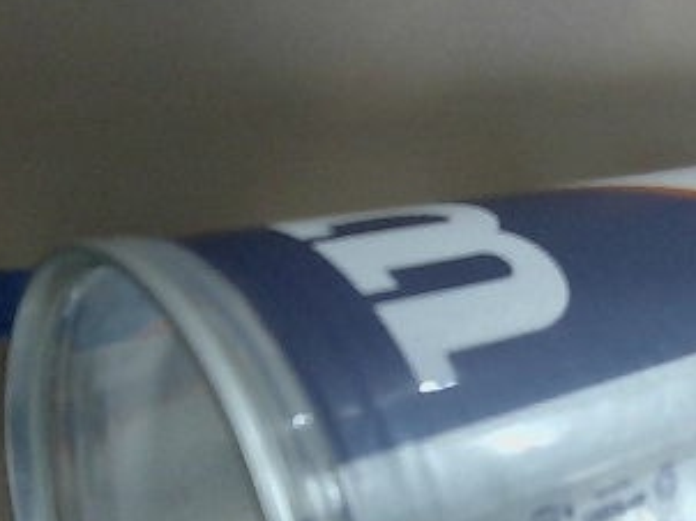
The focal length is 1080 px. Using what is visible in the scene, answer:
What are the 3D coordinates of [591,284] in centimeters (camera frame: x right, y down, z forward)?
(3.1, 0.3, 13.8)

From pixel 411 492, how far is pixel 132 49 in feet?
0.244

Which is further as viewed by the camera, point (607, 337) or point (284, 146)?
point (284, 146)

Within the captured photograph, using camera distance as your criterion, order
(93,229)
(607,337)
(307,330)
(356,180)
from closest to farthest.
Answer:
(307,330), (607,337), (93,229), (356,180)

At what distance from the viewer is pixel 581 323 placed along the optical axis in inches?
5.19

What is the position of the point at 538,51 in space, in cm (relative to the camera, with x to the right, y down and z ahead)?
(3.4, -3.7, 19.6)

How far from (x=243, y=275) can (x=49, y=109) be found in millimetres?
45

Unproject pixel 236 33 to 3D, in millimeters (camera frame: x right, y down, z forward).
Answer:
(-16, -32, 158)

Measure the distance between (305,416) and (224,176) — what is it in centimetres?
6.7

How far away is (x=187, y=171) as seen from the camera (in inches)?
6.34

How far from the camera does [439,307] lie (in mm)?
123

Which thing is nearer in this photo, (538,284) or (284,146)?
(538,284)

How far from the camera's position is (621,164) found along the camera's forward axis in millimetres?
223

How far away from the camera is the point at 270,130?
0.167m

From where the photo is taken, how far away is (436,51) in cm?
18.2

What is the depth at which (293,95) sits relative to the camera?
0.168 m

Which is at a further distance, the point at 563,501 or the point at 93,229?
the point at 93,229

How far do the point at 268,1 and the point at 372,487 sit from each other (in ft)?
0.266

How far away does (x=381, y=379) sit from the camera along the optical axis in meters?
0.113

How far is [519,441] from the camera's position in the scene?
0.389 feet

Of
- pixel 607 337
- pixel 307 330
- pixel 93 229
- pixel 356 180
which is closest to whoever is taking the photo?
pixel 307 330

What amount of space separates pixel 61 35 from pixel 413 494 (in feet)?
0.249

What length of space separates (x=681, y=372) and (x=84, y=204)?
84 millimetres
